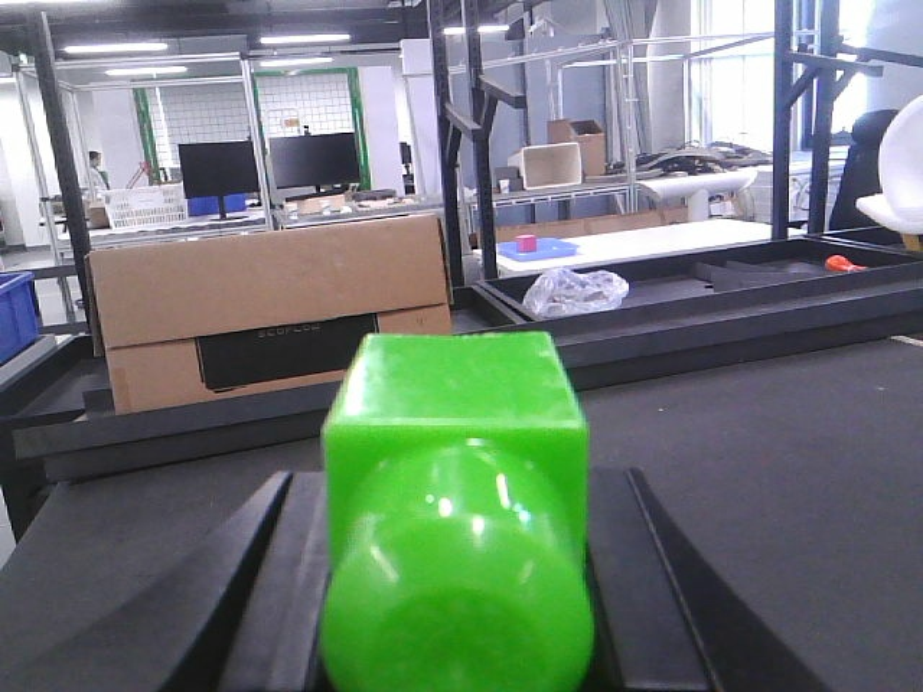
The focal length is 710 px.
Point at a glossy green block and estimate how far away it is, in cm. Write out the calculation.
Location: (456, 433)
Opposite edges: (329, 512), (586, 512)
Size in pixels = 586 - 329 = 257 px
Actual size: about 3.1 cm
Distance = focal length * actual size / size in pixels = 710 * 3.1 / 257 = 8.6 cm
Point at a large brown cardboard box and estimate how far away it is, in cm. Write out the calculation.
Location: (232, 316)
Opposite edges: (101, 333), (446, 283)
Size in pixels = sqrt((446 - 101)^2 + (333 - 283)^2) = 349 px
Actual size: about 45.1 cm
Distance = focal length * actual size / size in pixels = 710 * 45.1 / 349 = 91.8 cm
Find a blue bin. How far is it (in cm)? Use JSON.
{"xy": [26, 317], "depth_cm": 161.7}
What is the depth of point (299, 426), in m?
0.962
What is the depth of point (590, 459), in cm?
84.6
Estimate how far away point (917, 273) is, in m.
1.403
